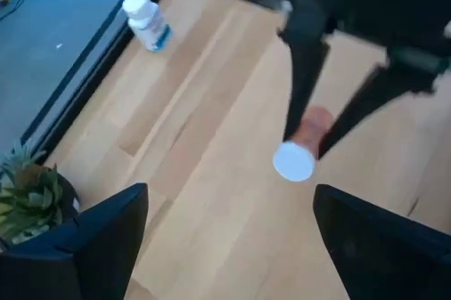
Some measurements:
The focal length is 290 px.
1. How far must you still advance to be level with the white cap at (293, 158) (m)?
0.079 metres
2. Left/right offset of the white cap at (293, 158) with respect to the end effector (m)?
0.048 metres right
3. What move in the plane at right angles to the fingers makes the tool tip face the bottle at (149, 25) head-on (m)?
0.096 metres left, 0.087 metres up
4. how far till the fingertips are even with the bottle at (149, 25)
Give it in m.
0.386 metres
